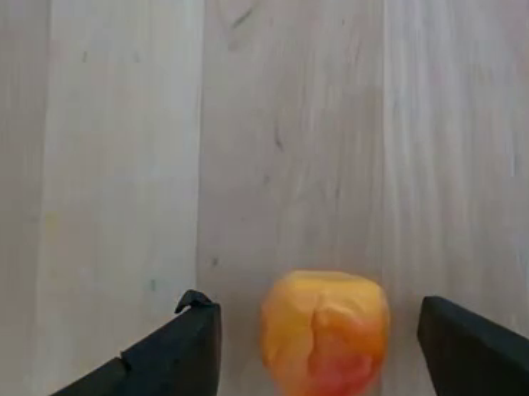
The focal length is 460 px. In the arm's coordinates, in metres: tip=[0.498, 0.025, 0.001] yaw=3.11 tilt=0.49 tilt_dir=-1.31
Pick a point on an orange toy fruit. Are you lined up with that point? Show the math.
Orange toy fruit: at (325, 318)
Where the gripper would land: (320, 313)
Offset right in the image ~ 0.002 m
Offset up in the image ~ 0.000 m
Image right, in the arm's axes = (cos(yaw), sin(yaw)) = (cos(3.11), sin(3.11)) = (-1.000, 0.032)
Image up, in the arm's axes = (-sin(yaw), cos(yaw)) = (-0.032, -1.000)
Move = offset right * image right + offset up * image up = 0.002 * (-1.000, 0.032) + 0.000 * (-0.032, -1.000) = (-0.002, 0.000) m
Goal = tip + move = (0.498, 0.025) + (-0.002, 0.000) = (0.496, 0.025) m
Distance to move = sqrt((-0.002)**2 + 0.000**2) = 0.002 m
Lined up (within 0.02 m)? 0.002 < 0.02, so yes
